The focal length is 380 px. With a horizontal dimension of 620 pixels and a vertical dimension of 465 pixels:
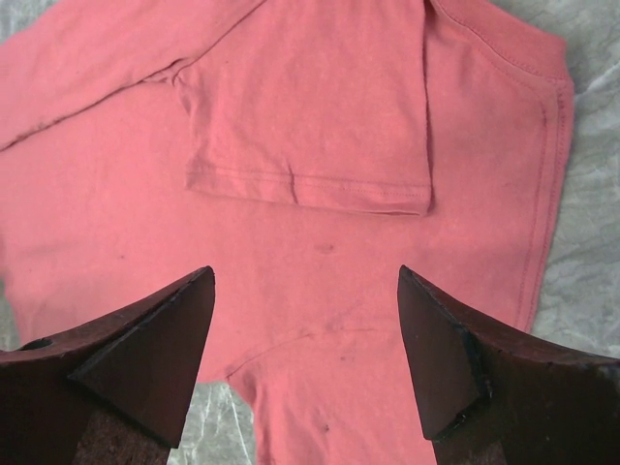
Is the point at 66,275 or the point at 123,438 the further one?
the point at 66,275

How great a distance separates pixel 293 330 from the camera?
0.963 feet

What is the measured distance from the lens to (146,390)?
0.302 feet

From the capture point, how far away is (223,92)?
0.30m

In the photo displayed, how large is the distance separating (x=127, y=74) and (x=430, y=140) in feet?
0.94

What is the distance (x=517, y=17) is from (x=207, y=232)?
26.1cm

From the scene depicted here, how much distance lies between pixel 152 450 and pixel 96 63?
0.39m

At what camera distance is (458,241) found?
0.752ft

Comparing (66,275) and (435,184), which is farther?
(66,275)

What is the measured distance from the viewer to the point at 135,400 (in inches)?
3.41

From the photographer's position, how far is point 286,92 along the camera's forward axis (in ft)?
0.89

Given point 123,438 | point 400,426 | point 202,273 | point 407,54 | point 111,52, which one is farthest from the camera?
point 111,52

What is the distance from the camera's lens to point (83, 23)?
1.209 ft

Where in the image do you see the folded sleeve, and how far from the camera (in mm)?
[310,126], 267 mm

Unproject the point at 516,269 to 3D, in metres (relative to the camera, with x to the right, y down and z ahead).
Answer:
(0.114, 0.022, 0.216)

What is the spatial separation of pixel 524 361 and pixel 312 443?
28.1cm

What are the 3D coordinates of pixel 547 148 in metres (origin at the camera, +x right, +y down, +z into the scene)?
(0.123, -0.044, 0.202)

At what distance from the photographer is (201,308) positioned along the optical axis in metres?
0.13
